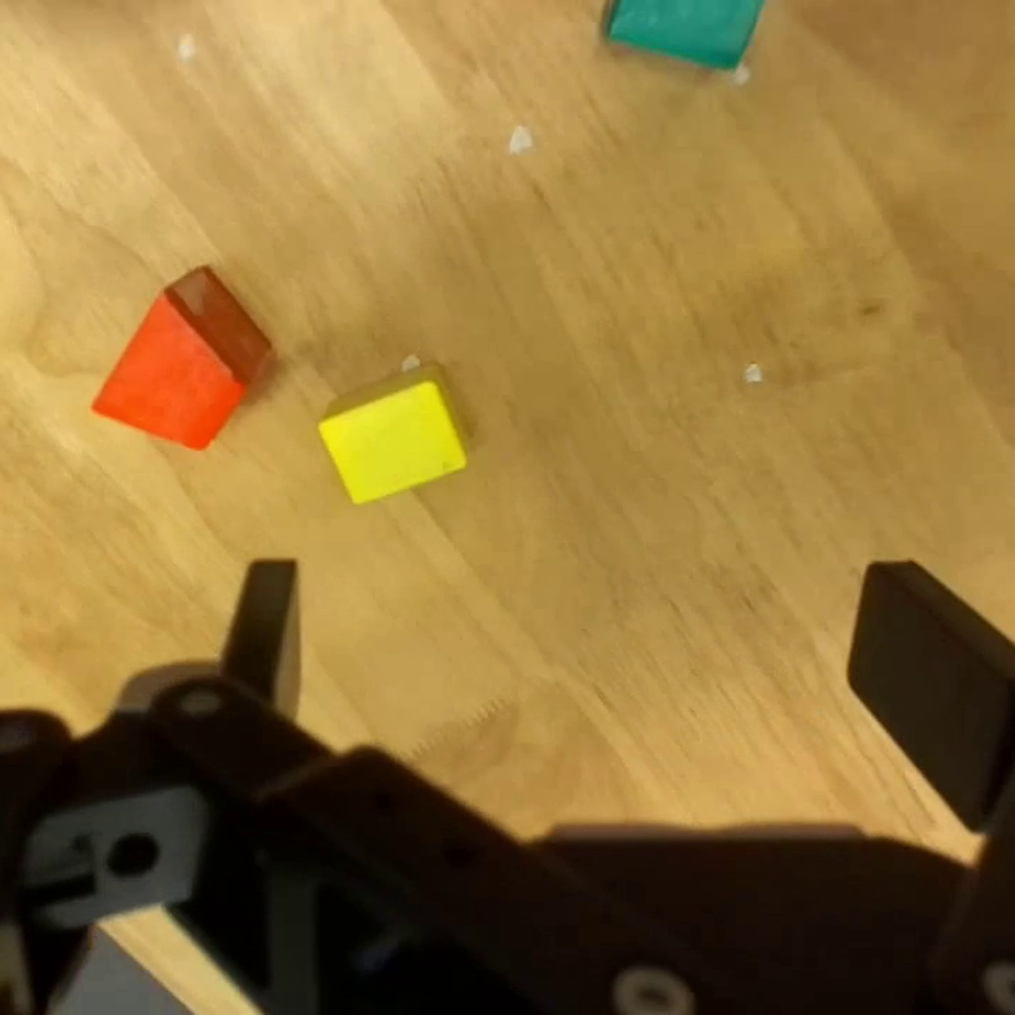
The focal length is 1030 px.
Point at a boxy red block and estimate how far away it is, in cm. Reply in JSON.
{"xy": [193, 361], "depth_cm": 27.4}
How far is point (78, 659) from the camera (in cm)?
37.3
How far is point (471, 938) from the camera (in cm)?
7.4
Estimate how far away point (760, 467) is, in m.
0.32
